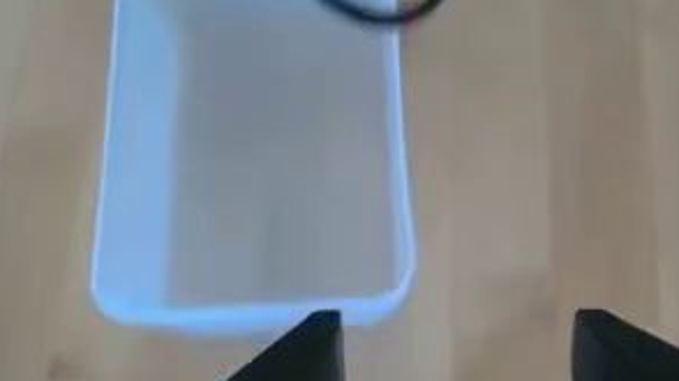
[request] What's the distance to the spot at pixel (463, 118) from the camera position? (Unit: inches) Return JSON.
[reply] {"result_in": 15.1}
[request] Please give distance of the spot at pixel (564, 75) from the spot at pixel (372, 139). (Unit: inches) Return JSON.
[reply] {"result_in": 4.1}
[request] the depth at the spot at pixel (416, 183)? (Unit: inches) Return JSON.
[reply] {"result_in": 14.7}
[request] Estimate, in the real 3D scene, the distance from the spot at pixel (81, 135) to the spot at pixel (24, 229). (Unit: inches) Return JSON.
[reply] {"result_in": 2.2}
